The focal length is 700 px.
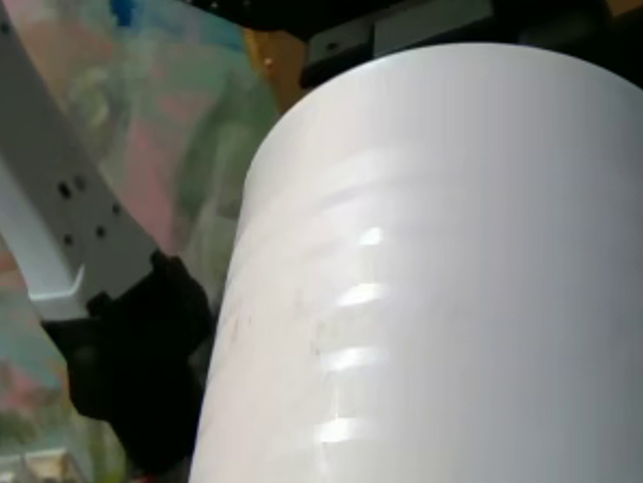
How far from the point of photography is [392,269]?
0.074 metres

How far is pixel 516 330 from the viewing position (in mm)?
67

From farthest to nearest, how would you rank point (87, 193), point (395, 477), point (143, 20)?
1. point (143, 20)
2. point (87, 193)
3. point (395, 477)

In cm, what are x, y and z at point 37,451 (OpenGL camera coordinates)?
(-54.5, -41.4, -148.9)

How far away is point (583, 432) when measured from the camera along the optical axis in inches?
2.45

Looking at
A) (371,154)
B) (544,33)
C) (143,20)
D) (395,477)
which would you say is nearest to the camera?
(395,477)

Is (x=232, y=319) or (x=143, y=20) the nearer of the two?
(x=232, y=319)

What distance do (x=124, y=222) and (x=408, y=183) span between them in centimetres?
39.8

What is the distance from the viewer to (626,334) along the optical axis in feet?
0.223

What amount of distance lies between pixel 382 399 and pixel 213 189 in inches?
40.87

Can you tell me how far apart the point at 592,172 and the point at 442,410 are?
34mm

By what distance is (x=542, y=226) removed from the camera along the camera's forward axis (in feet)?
0.239

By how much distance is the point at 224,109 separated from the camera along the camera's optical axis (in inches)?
40.58

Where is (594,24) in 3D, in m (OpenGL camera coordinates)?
(0.053, 0.042, -0.130)

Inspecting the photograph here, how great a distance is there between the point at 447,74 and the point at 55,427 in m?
1.515

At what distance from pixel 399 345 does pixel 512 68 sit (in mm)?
38

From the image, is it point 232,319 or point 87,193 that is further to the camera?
point 87,193

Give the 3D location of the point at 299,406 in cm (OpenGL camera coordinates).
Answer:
(-0.2, -1.6, -7.2)

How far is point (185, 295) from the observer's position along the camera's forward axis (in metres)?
0.491

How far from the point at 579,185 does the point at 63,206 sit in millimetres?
386

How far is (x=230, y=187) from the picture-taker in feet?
3.554

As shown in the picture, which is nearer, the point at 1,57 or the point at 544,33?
the point at 544,33

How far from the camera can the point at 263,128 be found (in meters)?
1.034
